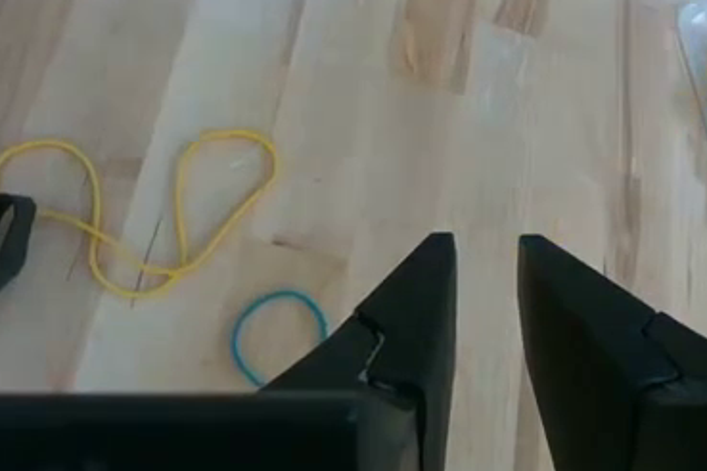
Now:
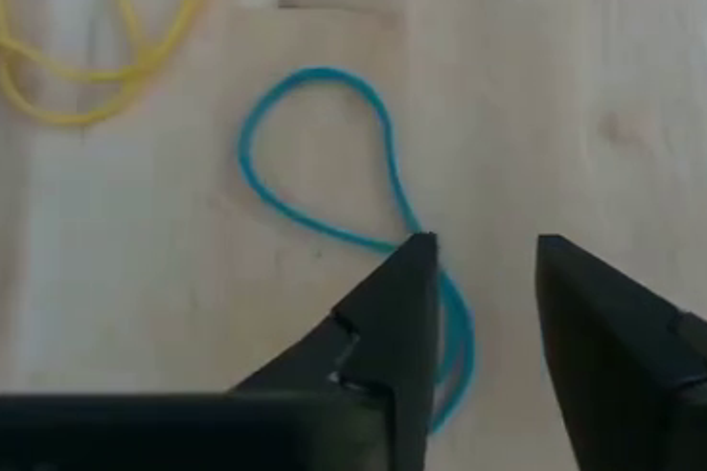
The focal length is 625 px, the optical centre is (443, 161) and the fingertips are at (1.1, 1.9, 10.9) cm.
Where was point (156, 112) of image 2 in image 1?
[183, 298]
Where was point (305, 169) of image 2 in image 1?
[269, 354]
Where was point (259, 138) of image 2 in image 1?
[245, 328]
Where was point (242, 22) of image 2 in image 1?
[250, 248]
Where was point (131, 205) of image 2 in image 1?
[153, 357]
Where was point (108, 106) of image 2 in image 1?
[154, 289]
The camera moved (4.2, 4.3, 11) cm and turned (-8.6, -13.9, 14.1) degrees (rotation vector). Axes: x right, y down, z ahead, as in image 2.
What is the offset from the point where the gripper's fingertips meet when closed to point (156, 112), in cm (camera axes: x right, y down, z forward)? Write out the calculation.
Match in image 1: (183, 298)
Lens distortion: small
With the camera's turn undone = (183, 298) rotated by (8.6, 13.9, -14.1) degrees = (376, 233)
Disparity in x = 376 - 156 = 220 px
Pixels from centre = 376 - 443 = -67 px
Depth = (focal length * move right - pixels from centre * move ahead) / disparity = (625 * 4.2 - (-67) * 11) / 220 = (2625 - (-737)) / 220 = 3362 / 220 = 15.3 cm
Right of the camera = (x - centre x) * depth / focal length = (156 - 443) * 15.3 / 625 = -7.0 cm
Down from the camera = (y - centre y) * depth / focal length = (112 - 161) * 15.3 / 625 = -1.2 cm
Offset = (right, down, depth) - fingertips = (-7.0, -1.2, 15.3) - (1.1, 1.9, 10.9) = (-8.1, -3.1, 4.4) cm
Between the fingers? no
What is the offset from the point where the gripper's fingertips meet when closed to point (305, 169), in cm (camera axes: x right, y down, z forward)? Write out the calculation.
Match in image 1: (269, 354)
Lens distortion: small
With the camera's turn undone = (269, 354) rotated by (8.6, 13.9, -14.1) degrees = (464, 268)
Disparity in x = 464 - 305 = 159 px
Pixels from centre = 464 - 443 = 21 px
Depth = (focal length * move right - pixels from centre * move ahead) / disparity = (625 * 4.2 - 21 * 11) / 159 = (2625 - 231) / 159 = 2394 / 159 = 15.1 cm
Right of the camera = (x - centre x) * depth / focal length = (305 - 443) * 15.1 / 625 = -3.3 cm
Down from the camera = (y - centre y) * depth / focal length = (169 - 161) * 15.1 / 625 = 0.2 cm
Offset = (right, down, depth) - fingertips = (-3.3, 0.2, 15.1) - (1.1, 1.9, 10.9) = (-4.4, -1.7, 4.2) cm
Between the fingers? no
